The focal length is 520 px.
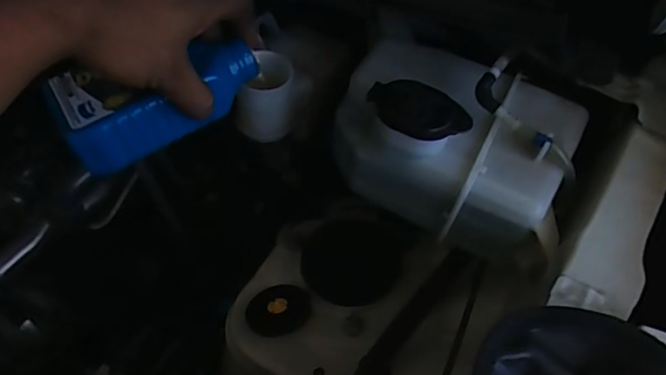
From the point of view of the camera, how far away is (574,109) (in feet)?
1.254

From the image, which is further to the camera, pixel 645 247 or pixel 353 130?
pixel 353 130

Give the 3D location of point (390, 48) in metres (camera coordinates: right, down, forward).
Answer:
(0.045, -0.109, 0.409)

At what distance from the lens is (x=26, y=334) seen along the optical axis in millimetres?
570

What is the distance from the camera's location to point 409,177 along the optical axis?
36.1 centimetres

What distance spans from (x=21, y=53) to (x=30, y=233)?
1.141 feet

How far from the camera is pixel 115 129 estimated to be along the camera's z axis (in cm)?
33.8

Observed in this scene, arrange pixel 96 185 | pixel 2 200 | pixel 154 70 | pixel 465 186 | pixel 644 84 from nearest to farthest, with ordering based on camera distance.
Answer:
pixel 154 70 → pixel 465 186 → pixel 644 84 → pixel 2 200 → pixel 96 185

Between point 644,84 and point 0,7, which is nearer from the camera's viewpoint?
point 0,7

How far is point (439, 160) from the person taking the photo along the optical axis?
0.343 metres

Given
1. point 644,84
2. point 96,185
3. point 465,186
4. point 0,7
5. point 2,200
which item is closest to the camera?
point 0,7

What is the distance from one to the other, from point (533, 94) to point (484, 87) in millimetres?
57

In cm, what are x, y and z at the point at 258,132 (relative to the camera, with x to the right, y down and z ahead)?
(-6.2, -4.6, 43.6)

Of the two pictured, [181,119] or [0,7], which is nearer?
[0,7]

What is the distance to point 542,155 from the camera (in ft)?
1.132

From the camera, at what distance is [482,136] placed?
1.159 feet

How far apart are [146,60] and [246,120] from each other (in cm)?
14.7

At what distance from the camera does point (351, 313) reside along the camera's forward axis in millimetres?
450

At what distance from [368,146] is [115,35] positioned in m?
0.176

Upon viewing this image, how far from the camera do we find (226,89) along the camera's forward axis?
370mm

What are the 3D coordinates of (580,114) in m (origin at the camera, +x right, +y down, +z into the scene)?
(0.180, -0.053, 0.381)

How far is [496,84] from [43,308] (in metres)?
0.525

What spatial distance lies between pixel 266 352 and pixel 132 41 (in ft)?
0.896
